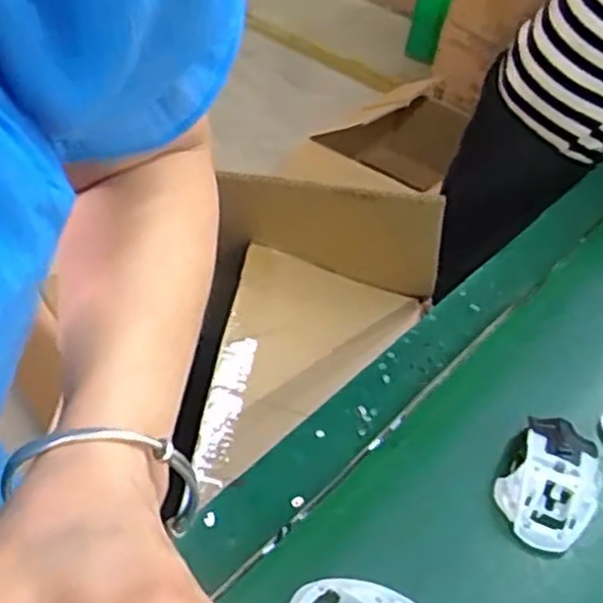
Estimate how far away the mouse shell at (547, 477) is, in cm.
55.3
